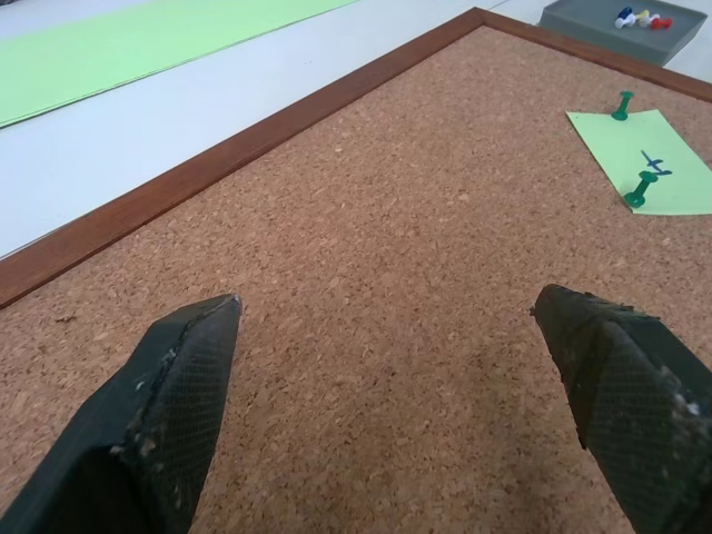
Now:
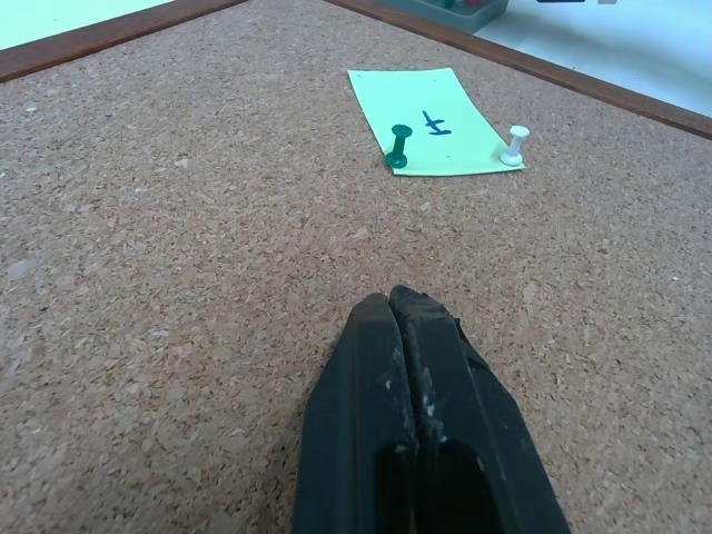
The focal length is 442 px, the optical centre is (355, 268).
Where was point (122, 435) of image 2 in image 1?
[502, 404]
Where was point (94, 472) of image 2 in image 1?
[492, 427]
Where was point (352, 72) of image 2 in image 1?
[570, 114]
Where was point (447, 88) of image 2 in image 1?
[660, 130]
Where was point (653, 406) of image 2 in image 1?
out of view
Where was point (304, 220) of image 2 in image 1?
[573, 250]
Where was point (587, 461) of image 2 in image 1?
out of view
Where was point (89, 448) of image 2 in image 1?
[484, 411]
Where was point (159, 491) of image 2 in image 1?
[539, 444]
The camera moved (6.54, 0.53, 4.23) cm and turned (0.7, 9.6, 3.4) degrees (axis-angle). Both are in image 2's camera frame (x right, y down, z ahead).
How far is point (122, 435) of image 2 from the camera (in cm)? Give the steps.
Same point in image 1: (502, 404)
Lens distortion: small
Without the rotation = (502, 404) rotated by (-0.7, -9.6, -3.4) degrees = (431, 398)
Shift in x = 431 − 122 = 309 px
Pixels from centre = 431 − 355 = 76 px
Depth = (focal length × move right − pixels from centre × move ahead) / shift = (442 × 6.54 − 76 × 4.23) / 309 = (2890.68 − 321.48) / 309 = 2569.2 / 309 = 8.3 cm
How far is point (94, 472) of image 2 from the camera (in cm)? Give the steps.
Same point in image 1: (492, 427)
Lens distortion: small
Without the rotation = (492, 427) rotated by (-0.7, -9.6, -3.4) degrees = (423, 421)
Shift in x = 423 − 94 = 329 px
Pixels from centre = 423 − 355 = 68 px
Depth = (focal length × move right − pixels from centre × move ahead) / shift = (442 × 6.54 − 68 × 4.23) / 329 = (2890.68 − 287.64) / 329 = 2603.04 / 329 = 7.9 cm
